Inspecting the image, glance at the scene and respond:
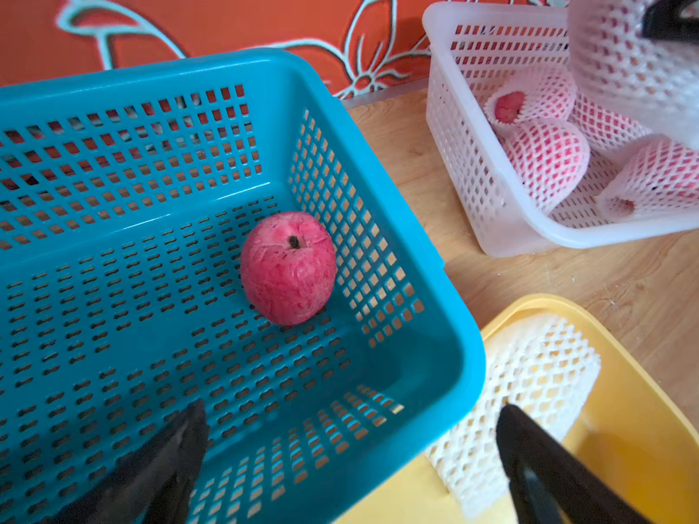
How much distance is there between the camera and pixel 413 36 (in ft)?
1.218

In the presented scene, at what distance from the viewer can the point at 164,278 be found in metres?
0.241

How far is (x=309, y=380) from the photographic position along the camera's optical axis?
0.226 metres

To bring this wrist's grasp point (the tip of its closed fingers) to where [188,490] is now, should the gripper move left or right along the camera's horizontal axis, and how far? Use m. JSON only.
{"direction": "left", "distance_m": 0.049}

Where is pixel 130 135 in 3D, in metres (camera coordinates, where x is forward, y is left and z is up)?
(0.204, 0.152, 0.083)

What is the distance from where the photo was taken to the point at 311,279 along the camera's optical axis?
0.633 ft

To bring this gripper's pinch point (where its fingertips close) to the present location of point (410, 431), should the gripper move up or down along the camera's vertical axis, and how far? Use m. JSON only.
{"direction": "down", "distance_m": 0.022}

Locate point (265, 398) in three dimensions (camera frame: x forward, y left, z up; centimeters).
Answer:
(21.7, 6.1, -9.3)

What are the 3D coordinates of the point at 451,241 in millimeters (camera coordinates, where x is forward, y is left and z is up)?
(304, -106, 20)

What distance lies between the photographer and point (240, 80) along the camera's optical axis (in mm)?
214

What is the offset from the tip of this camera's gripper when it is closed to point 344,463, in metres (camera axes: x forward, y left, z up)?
(0.030, 0.003, -0.032)

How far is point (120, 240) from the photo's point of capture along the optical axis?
0.247m

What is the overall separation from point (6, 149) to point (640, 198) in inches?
20.69

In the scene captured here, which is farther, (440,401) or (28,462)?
(28,462)

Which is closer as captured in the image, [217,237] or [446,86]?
[217,237]

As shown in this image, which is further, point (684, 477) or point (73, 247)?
point (73, 247)

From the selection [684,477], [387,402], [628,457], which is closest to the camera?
[387,402]

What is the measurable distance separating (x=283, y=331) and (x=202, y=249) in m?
0.097

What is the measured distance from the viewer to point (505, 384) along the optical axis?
19.3 centimetres

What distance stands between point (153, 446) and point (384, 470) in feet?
0.290

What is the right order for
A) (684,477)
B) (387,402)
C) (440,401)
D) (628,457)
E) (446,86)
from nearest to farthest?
(440,401) → (387,402) → (684,477) → (628,457) → (446,86)

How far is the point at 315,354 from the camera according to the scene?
9.34 inches

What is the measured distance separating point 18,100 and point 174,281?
0.134 metres

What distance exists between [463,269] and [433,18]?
23.2 centimetres

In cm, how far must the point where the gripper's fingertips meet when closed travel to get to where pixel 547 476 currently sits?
5.3

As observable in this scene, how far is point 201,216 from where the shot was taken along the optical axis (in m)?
0.267

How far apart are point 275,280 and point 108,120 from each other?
0.489 feet
